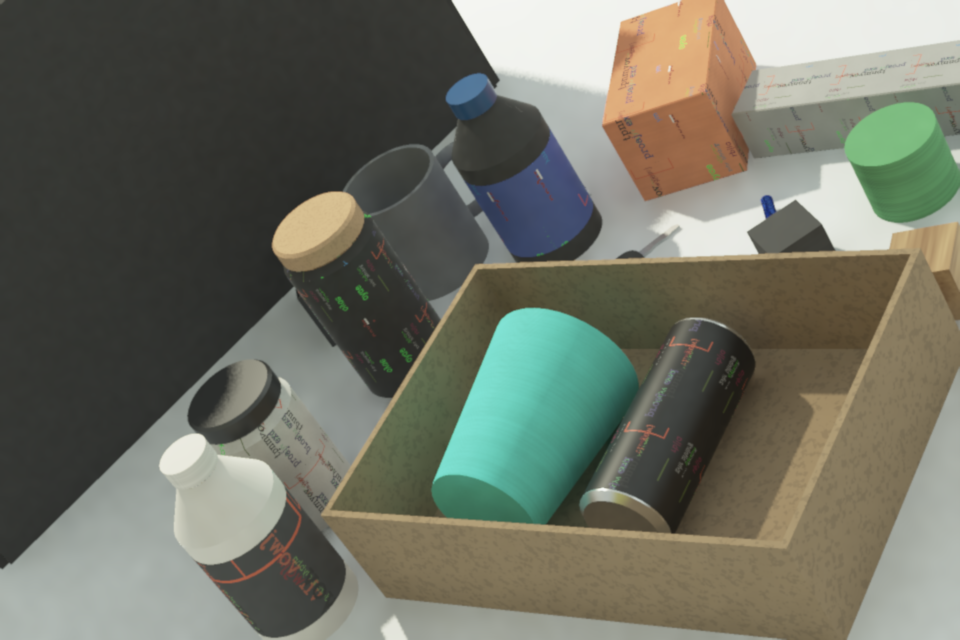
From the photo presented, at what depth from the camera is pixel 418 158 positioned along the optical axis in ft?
4.46

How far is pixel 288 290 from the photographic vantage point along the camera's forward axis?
145.5 centimetres

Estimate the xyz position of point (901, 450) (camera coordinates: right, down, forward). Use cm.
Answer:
(21.5, 6.7, 101.3)

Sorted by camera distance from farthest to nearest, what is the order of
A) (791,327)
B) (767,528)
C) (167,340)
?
(167,340) > (791,327) > (767,528)

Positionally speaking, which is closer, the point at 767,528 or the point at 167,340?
the point at 767,528

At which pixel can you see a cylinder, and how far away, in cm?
[903,162], 114.5 cm

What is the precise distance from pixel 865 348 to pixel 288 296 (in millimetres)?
496

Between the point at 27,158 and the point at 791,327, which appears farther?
the point at 27,158

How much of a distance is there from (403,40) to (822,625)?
2.152 ft

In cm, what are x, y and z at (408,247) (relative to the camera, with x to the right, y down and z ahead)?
(-4.8, -4.9, 132.7)

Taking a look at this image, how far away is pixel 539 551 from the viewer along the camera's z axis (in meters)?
1.03

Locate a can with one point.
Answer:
(670, 430)

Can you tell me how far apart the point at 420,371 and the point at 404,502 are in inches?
3.07

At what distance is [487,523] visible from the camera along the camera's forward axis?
1039 mm

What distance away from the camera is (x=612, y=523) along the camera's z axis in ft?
3.47

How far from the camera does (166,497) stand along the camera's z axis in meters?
1.34

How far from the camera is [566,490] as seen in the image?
1.10 metres

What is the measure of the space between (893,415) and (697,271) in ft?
0.54

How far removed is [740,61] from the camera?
133.9 cm
